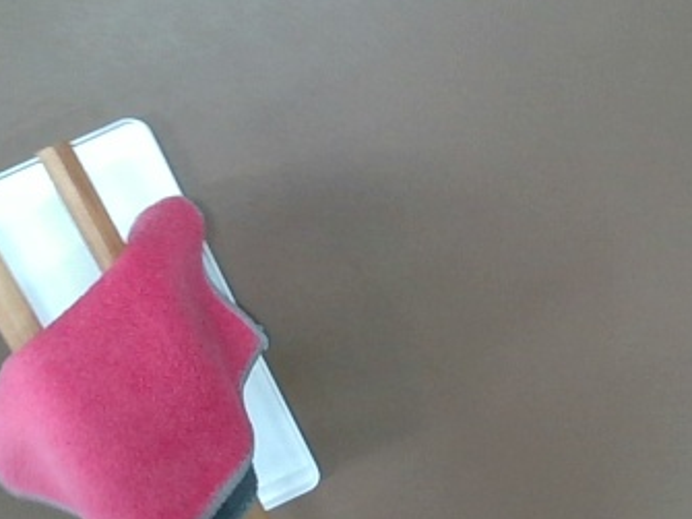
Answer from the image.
Relative to the camera, the spot at pixel (110, 1) sits at a depth of 42 cm.
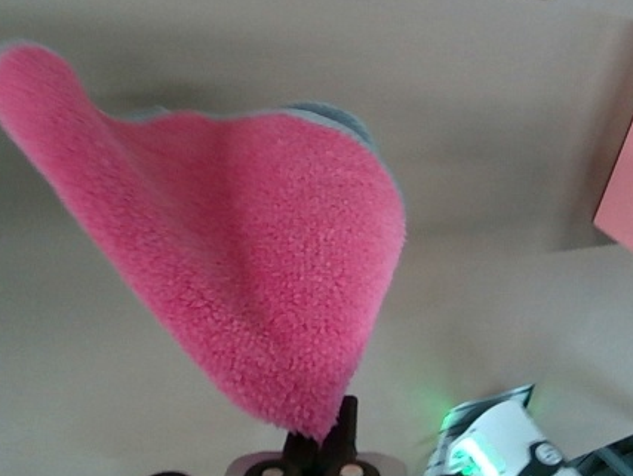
Relative to the camera, the spot at pixel (30, 224) sits at a depth of 48 cm.
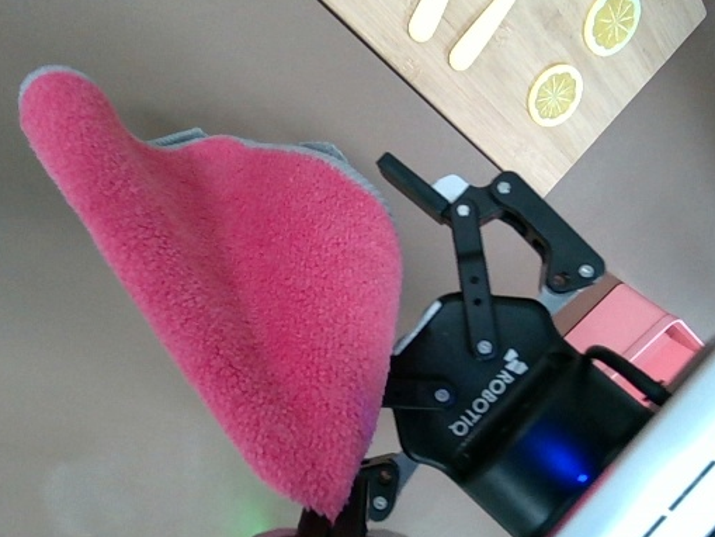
Relative to the camera, the spot at pixel (273, 215) sits at a depth of 18 cm.
